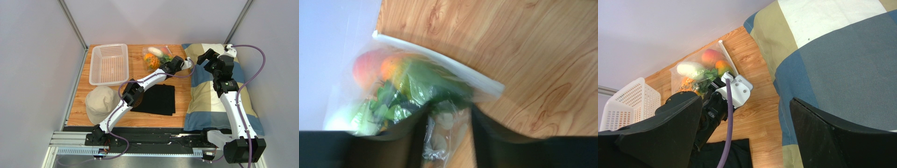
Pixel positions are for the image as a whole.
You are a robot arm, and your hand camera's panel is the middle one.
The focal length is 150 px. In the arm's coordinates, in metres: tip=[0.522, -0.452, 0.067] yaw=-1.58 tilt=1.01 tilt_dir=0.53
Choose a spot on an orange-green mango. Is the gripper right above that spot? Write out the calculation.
Orange-green mango: pixel (393, 68)
Where the gripper would land: (452, 104)
Error right in the image ≈ -0.069 m
Error up in the image ≈ 0.036 m
Image right, in the arm's axes = (cos(yaw), sin(yaw)) = (cos(-1.58), sin(-1.58)) = (-0.009, -1.000)
Image up, in the arm's axes = (-sin(yaw), cos(yaw)) = (1.000, -0.009)
Move = error right × image right + error up × image up = -0.069 × (-0.009, -1.000) + 0.036 × (1.000, -0.009) = (0.037, 0.069) m
Target = tip + move = (0.522, -0.452) + (0.037, 0.069) = (0.559, -0.383) m
Distance to move = √(0.037² + 0.069²) = 0.078 m
Lined up (within 0.02 m)? 0.078 ≥ 0.02, so no
